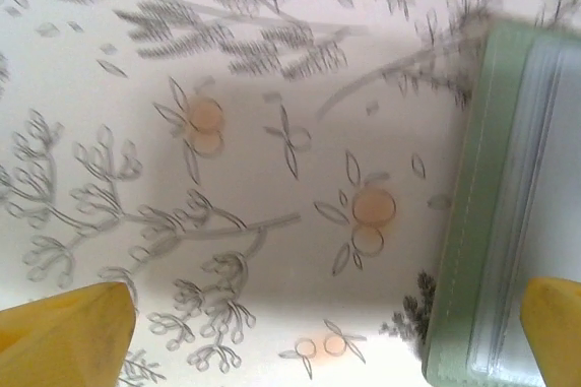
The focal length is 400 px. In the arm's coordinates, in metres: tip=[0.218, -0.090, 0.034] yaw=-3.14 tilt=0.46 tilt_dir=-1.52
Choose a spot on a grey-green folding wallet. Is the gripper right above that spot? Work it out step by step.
Grey-green folding wallet: pixel (547, 195)
Where the gripper would land: (329, 267)
Error right in the picture ~ 0.062 m
Error up in the picture ~ 0.022 m
Picture right, in the arm's axes = (cos(yaw), sin(yaw)) = (cos(-3.14), sin(-3.14)) = (-1.000, -0.002)
Picture up, in the arm's axes = (-sin(yaw), cos(yaw)) = (0.002, -1.000)
Move = error right * picture right + error up * picture up = 0.062 * (-1.000, -0.002) + 0.022 * (0.002, -1.000) = (-0.062, -0.022) m
Target = tip + move = (0.218, -0.090) + (-0.062, -0.022) = (0.156, -0.112) m
Distance to move = sqrt((-0.062)**2 + (-0.022)**2) = 0.066 m
Lined up (within 0.02 m)? 0.066 >= 0.02, so no
